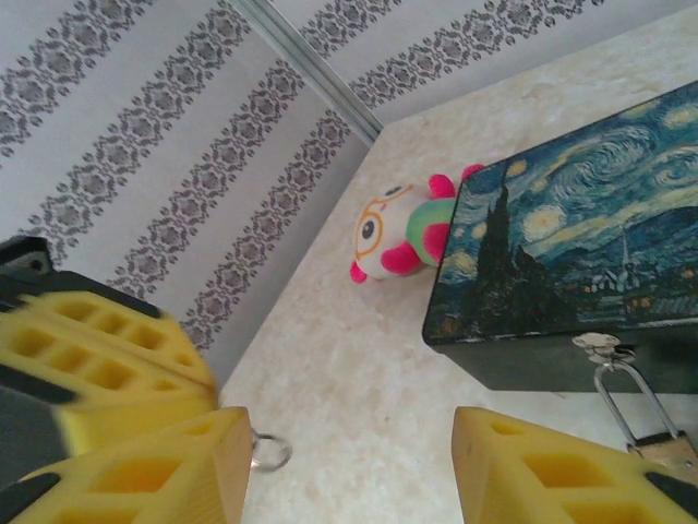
The point at column 664, row 234 to the padlock at column 652, row 442, how far?
a) 24.5 centimetres b) 11.4 centimetres c) 2.4 centimetres d) 5.3 centimetres

b)

Is it the point at column 304, row 226 or the padlock at column 652, row 442 that's farther from the camera?
a) the padlock at column 652, row 442 b) the point at column 304, row 226

b)

Determine whether the point at column 132, row 83 is located at a distance greater than 42 centimetres from the camera.
a) No b) Yes

b)

Report the depth value at the point at column 296, row 107.
a) 184.3 centimetres b) 83.8 centimetres c) 889.9 centimetres d) 405.0 centimetres

b)

